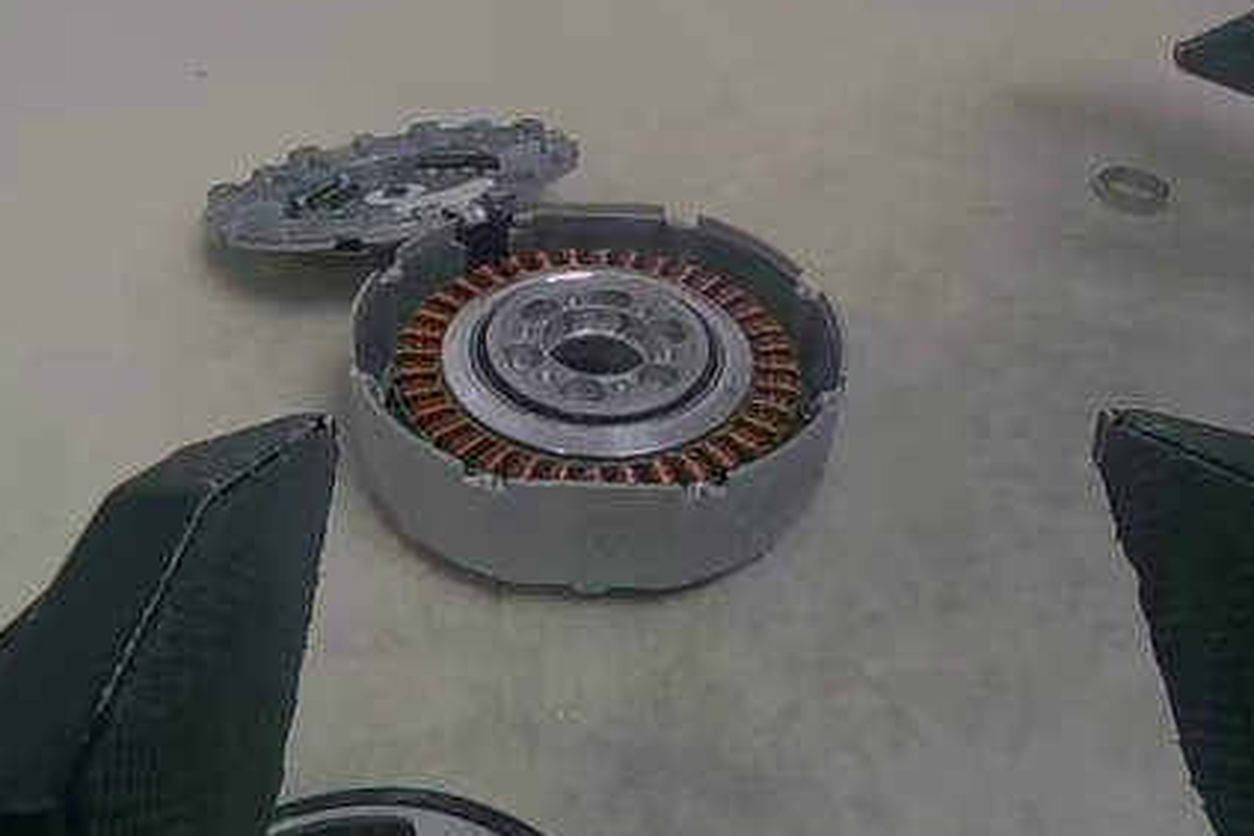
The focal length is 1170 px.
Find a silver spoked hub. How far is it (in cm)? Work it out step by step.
Location: (570, 360)
Endpoints: (443, 363), (751, 363)
Apparent size = 751 - 443 = 308 px
Physical size ≈ 5.8 cm
Distance from the camera = focal length × physical size / apparent size = 1170 × 5.8 / 308 = 22.0 cm
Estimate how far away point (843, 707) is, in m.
0.187
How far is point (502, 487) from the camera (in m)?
0.191
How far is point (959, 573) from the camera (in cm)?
21.0
